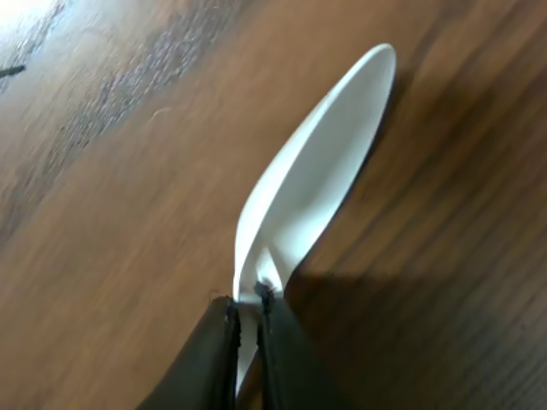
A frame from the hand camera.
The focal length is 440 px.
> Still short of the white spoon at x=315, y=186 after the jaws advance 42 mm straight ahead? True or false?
false
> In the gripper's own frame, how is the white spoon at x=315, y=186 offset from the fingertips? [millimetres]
Move 18 mm to the right, 23 mm up and 20 mm forward.
